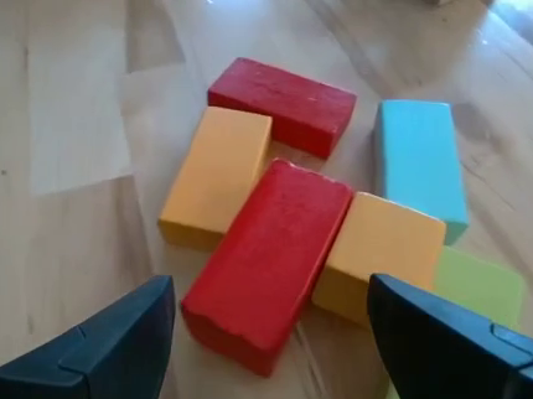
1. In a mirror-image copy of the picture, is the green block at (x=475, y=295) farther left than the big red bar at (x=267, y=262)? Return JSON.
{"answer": "yes"}
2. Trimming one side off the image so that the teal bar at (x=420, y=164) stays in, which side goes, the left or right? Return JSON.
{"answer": "left"}
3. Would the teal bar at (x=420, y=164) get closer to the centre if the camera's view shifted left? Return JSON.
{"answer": "no"}
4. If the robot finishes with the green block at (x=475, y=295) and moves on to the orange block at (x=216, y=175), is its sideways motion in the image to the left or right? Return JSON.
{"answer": "left"}
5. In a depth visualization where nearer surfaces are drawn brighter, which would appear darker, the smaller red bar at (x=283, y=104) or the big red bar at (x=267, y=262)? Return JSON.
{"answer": "the smaller red bar"}
